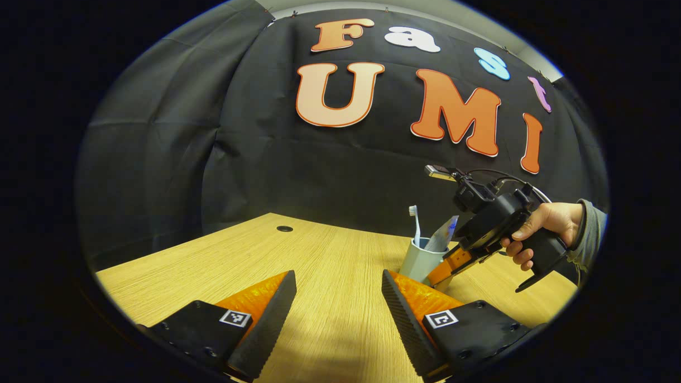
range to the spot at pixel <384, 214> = 22.7 inches
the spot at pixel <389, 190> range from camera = 22.4 inches
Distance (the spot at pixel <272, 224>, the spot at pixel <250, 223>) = 3.3 inches
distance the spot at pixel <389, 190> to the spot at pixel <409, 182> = 2.9 inches
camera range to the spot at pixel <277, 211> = 25.1 inches
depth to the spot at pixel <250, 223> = 23.4 inches
